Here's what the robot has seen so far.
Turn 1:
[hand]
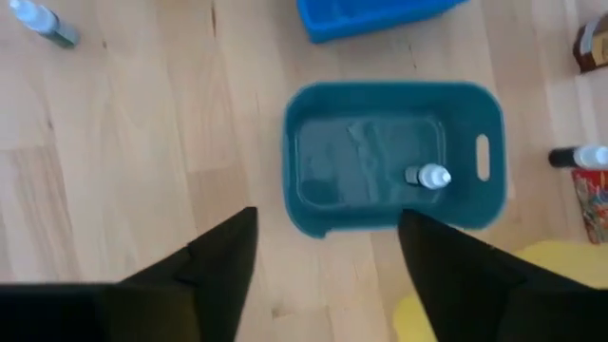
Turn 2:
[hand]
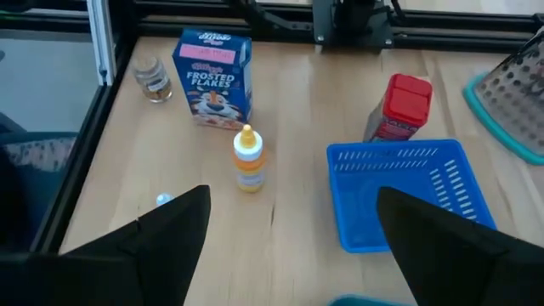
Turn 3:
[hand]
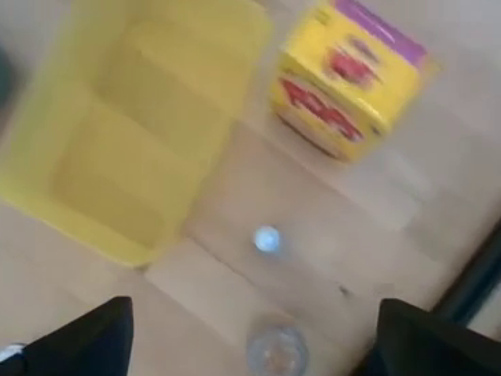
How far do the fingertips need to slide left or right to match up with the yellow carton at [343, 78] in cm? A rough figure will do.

Should be 5 cm to the right.

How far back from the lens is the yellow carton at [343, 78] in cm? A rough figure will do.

Looks like 21 cm.

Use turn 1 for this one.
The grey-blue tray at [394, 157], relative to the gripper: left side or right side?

That's right.

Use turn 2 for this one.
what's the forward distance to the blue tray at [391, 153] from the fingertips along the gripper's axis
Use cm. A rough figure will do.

About 20 cm along the axis.

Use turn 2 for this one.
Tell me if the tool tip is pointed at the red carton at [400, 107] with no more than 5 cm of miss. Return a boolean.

false

